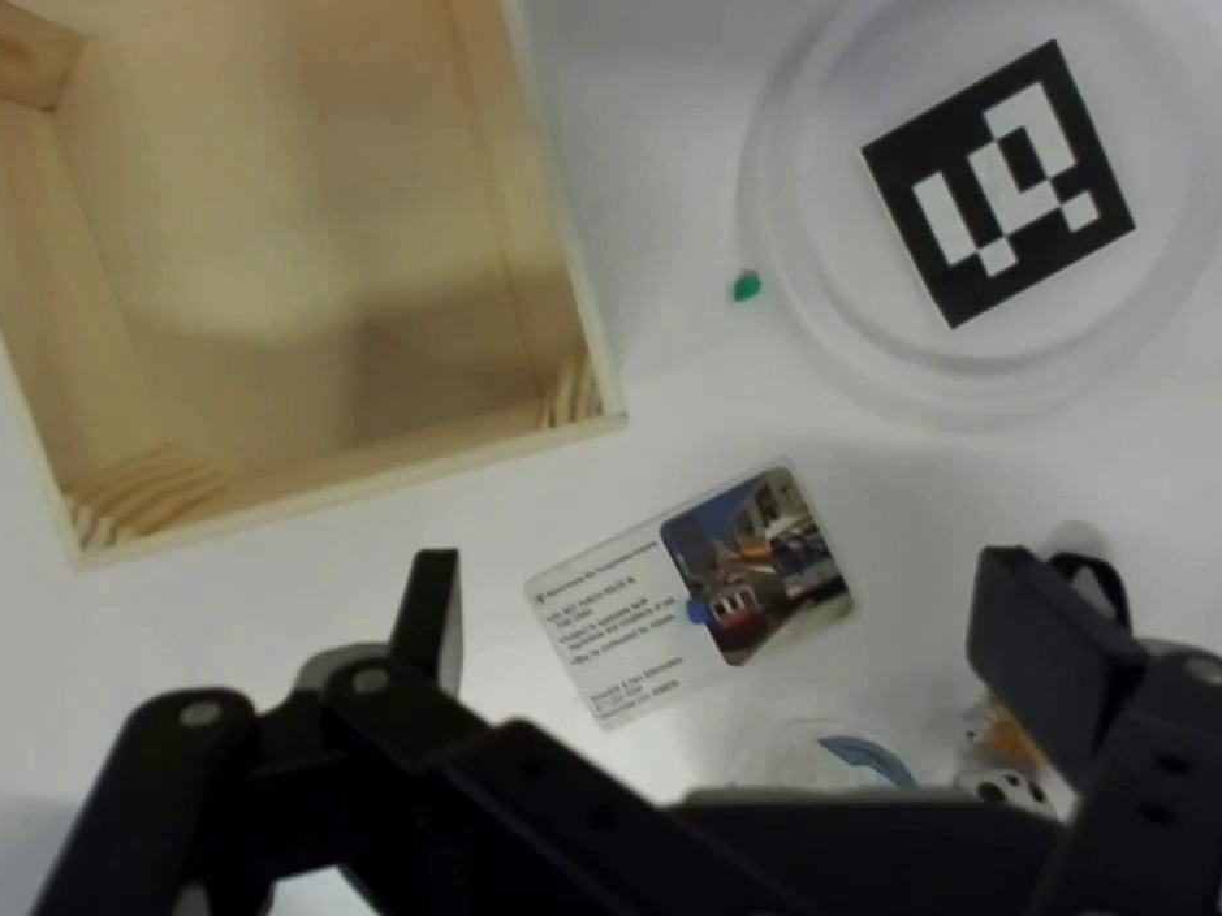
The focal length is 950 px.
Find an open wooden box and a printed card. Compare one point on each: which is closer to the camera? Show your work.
Open wooden box: at (354, 476), depth: about 21.1 cm
Printed card: at (614, 644), depth: about 28.1 cm
Comparison: 21.1 < 28.1
Answer: open wooden box
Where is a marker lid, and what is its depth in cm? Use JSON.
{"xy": [824, 227], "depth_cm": 25.5}
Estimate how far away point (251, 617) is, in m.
0.28
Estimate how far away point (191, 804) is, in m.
0.09
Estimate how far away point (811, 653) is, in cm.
27.9
